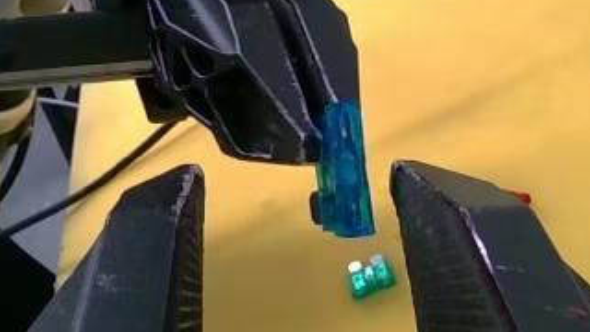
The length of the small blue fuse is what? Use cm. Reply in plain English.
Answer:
It measures roughly 1.8cm.
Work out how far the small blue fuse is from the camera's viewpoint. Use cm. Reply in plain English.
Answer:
I'd say 9.4cm.
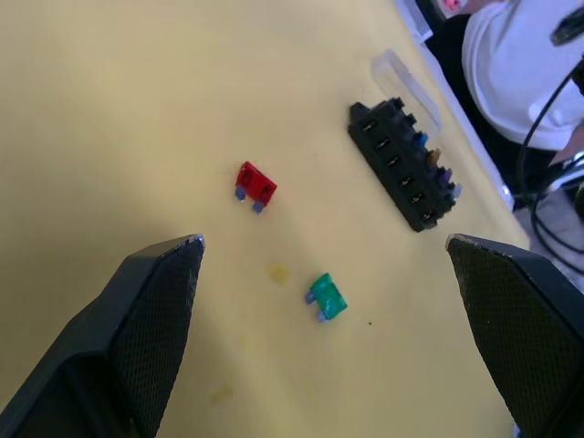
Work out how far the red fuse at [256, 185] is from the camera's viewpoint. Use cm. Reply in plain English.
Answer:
I'd say 14.9cm.
